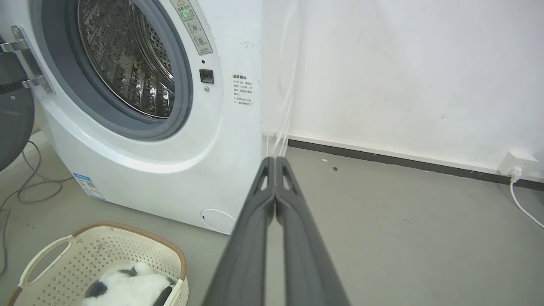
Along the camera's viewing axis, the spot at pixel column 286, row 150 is 36.6 in out.
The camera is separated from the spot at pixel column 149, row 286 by 16.2 in.
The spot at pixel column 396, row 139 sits 33.5 in from the camera.
